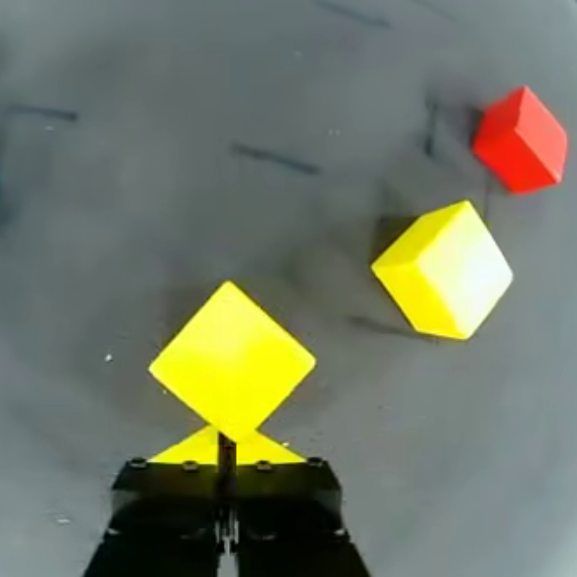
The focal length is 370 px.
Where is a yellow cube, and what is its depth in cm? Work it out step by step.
Location: (232, 365)
Edge pixels: (186, 324), (278, 406)
Apparent size = √((278 − 186)² + (406 − 324)²) = 123 px
True size ≈ 2.9 cm
Distance from the camera = focal length × true size ÷ apparent size = 370 × 2.9 ÷ 123 = 8.7 cm
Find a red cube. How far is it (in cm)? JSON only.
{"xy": [520, 141], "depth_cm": 9.7}
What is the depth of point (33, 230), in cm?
11.2
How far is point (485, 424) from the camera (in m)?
0.126
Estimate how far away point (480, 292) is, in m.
0.091
